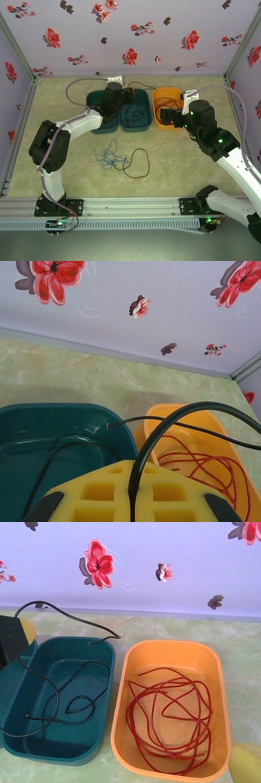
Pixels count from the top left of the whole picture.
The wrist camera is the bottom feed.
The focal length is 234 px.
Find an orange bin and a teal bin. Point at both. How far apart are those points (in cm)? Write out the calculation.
Orange bin: at (220, 702), depth ≈ 35.5 cm
Teal bin: at (112, 650), depth ≈ 44.3 cm
Offset across the image ≈ 18.4 cm
Depth offset = 44.3 - 35.5 = 8.8 cm
Total distance = sqrt(offset across the image^2 + depth offset^2) = sqrt(18.4^2 + 8.8^2) = 20.4 cm
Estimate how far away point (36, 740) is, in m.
0.41
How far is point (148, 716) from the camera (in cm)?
41.6
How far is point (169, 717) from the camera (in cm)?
40.5
